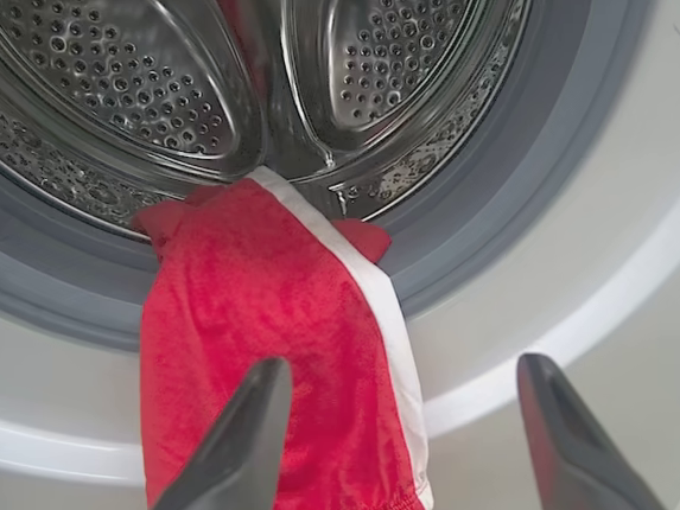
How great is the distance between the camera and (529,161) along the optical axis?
25.7 centimetres

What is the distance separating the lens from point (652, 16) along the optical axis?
8.82 inches

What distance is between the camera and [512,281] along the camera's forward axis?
28.0 cm

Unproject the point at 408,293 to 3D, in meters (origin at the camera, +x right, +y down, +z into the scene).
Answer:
(0.034, 0.019, 0.279)

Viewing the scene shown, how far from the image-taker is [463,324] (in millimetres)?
287

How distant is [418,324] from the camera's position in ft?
0.924

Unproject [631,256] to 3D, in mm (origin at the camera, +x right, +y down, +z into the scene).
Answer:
(145, 0, 274)

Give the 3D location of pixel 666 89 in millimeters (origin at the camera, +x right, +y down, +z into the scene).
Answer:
(137, -70, 235)

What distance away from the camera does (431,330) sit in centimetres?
28.5

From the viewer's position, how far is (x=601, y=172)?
25.4cm

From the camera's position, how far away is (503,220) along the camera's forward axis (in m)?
0.265

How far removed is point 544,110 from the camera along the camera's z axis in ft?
0.827
